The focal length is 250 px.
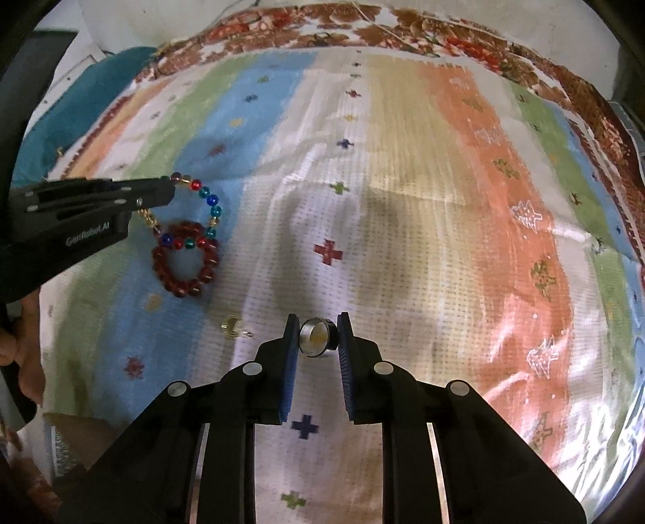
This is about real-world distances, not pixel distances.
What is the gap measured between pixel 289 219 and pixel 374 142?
118 mm

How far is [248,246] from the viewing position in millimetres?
181

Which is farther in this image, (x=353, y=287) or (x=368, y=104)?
(x=368, y=104)

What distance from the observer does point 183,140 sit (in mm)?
260

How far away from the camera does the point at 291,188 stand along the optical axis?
19.8 centimetres

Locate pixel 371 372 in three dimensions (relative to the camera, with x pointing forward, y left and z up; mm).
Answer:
(78, -17, -37)

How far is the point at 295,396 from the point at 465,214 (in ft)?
0.615

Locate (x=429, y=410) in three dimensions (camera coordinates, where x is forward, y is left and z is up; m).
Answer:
(0.061, -0.033, -0.045)

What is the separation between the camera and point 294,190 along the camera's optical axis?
0.197 metres

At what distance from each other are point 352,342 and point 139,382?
176 millimetres

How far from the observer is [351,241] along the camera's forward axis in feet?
0.573

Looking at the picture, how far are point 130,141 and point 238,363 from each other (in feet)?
1.329

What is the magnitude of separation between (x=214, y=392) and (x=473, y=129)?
359 millimetres

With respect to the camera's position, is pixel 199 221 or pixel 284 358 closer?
pixel 284 358

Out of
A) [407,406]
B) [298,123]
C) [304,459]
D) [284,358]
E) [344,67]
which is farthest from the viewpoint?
[344,67]

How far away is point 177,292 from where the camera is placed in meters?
0.169

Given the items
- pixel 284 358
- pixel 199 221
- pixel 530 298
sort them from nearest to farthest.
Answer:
pixel 284 358, pixel 530 298, pixel 199 221

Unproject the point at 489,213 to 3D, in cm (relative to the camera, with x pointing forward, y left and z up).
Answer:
(18.0, -14.7, 4.4)

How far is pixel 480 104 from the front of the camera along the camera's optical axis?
27.2 cm

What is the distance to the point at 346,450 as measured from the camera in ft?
0.381

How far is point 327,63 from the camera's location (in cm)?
32.1

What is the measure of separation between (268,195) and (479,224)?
0.179 meters
